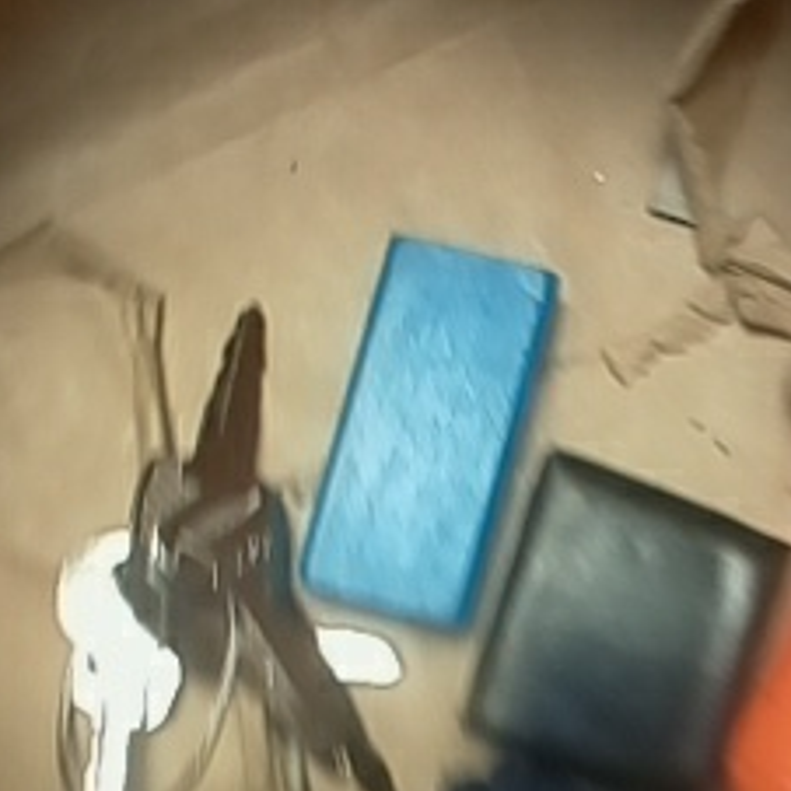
The span of the blue block at (446, 369) along its longest direction is 5.9 centimetres.
The width across the blue block at (446, 369) works out to 2.8 centimetres.
